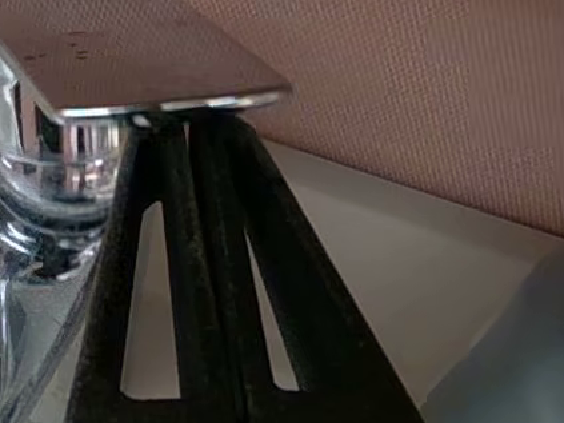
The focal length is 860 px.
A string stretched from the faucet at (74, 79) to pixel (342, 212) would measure 5.5 in.
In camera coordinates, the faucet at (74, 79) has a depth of 5.2 in.
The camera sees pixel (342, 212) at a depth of 10.3 in.
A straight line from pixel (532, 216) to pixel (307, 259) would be 7.1 in long.
